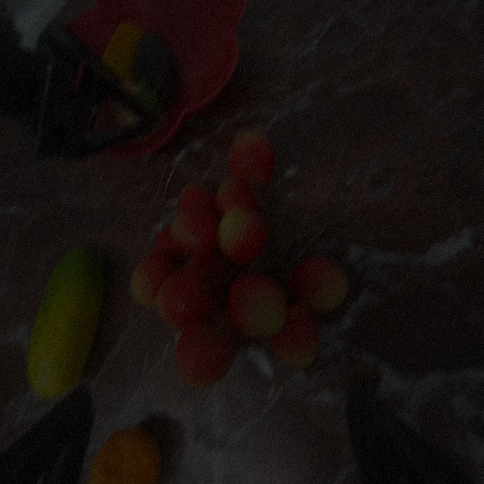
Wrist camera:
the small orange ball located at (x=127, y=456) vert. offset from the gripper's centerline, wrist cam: 13 centimeters down
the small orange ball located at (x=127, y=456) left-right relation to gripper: Left
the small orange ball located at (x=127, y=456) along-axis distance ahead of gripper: 5 centimeters
